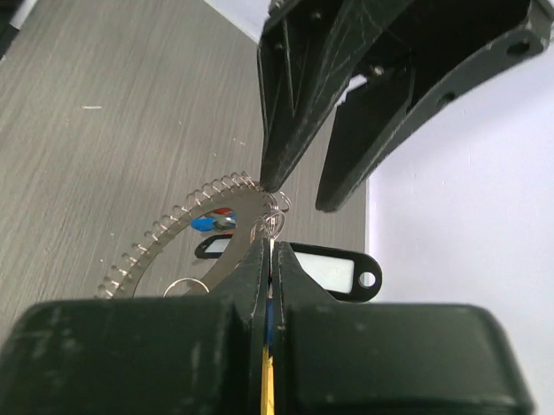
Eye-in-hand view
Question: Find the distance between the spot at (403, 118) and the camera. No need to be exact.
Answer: about 16 cm

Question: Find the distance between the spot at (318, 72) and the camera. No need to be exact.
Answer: about 14 cm

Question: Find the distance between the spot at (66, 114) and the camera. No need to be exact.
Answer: about 43 cm

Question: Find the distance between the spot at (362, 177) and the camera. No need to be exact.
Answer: about 18 cm

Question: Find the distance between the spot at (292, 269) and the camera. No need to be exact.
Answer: about 11 cm

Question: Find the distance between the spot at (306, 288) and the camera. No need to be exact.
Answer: about 9 cm

